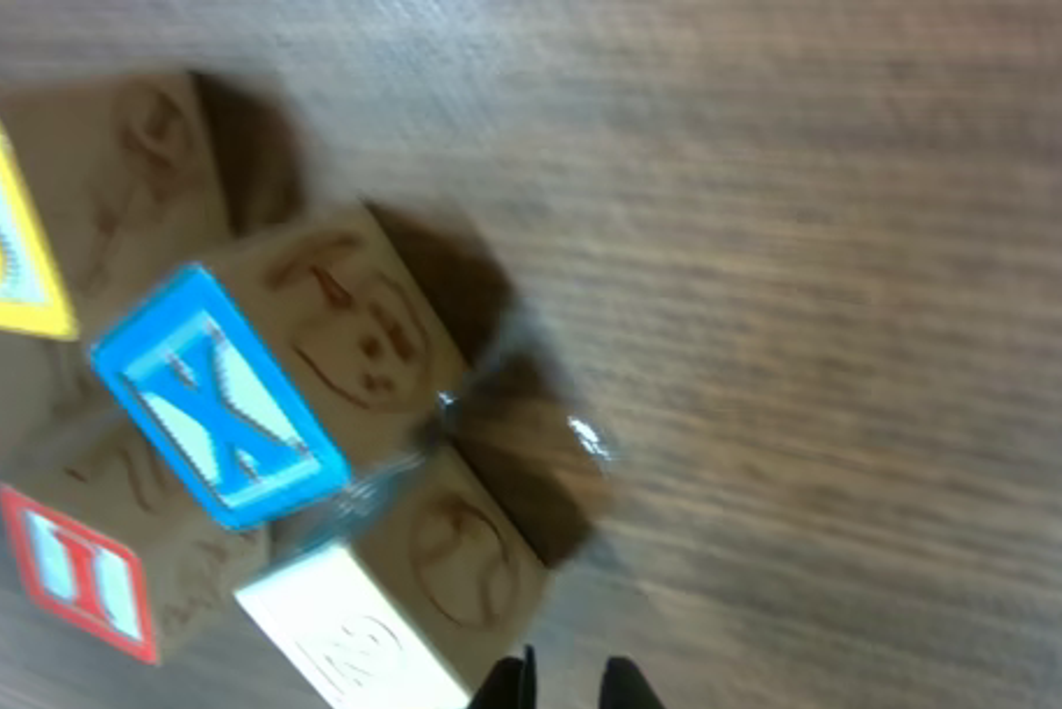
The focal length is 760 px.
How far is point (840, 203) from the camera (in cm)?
8.4
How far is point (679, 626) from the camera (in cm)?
12.3
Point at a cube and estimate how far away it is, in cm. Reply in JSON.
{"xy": [277, 368], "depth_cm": 8.5}
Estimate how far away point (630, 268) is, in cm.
9.7
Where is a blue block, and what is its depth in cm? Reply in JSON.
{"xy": [189, 370], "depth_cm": 9.1}
